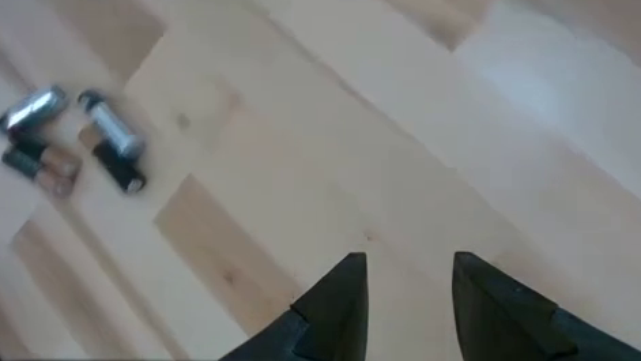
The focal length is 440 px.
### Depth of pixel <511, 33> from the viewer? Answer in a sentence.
The scene depth at pixel <511, 33> is 0.200 m.

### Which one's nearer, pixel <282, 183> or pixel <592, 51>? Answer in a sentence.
Looking at pixel <282, 183> and pixel <592, 51>, what sits nearer the lens is pixel <592, 51>.

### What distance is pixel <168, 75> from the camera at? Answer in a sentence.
The distance between the lens and pixel <168, 75> is 0.272 m.

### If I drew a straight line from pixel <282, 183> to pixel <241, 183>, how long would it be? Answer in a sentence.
The actual distance between pixel <282, 183> and pixel <241, 183> is close to 0.024 m.

